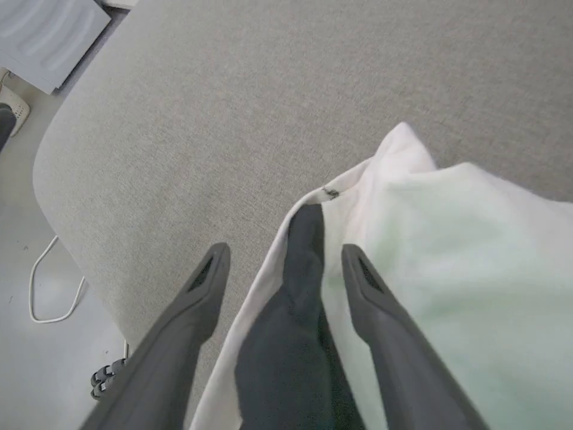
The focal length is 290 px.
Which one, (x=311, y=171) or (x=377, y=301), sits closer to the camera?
(x=377, y=301)

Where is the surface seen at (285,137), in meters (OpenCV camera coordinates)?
(-0.001, -0.060, 0.228)

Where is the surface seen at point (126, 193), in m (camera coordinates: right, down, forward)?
(-0.165, -0.022, 0.301)

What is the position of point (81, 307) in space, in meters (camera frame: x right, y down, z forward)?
(-0.637, 0.289, 0.898)

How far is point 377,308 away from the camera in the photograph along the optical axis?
0.257ft

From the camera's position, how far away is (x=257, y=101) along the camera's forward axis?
0.253m

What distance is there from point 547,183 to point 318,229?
119 mm

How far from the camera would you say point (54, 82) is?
4.245ft

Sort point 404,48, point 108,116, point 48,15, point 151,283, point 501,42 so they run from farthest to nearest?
1. point 48,15
2. point 108,116
3. point 151,283
4. point 404,48
5. point 501,42

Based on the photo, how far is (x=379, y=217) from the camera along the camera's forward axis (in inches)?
5.55

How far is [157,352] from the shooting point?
2.58 inches

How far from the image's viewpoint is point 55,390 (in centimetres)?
83.3

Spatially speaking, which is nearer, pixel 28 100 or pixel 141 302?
pixel 141 302

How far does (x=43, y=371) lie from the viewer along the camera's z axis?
88.1cm

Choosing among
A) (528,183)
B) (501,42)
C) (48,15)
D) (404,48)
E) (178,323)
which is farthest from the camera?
(48,15)

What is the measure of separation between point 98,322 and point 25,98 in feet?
4.880

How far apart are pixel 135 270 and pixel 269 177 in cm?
15.5

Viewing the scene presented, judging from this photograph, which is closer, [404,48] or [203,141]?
[404,48]

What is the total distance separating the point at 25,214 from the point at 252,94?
1494 mm

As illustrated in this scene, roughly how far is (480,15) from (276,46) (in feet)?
0.538

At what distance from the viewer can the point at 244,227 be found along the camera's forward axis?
0.724 feet

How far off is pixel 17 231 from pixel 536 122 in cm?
170.0

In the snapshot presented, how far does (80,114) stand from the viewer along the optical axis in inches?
15.91
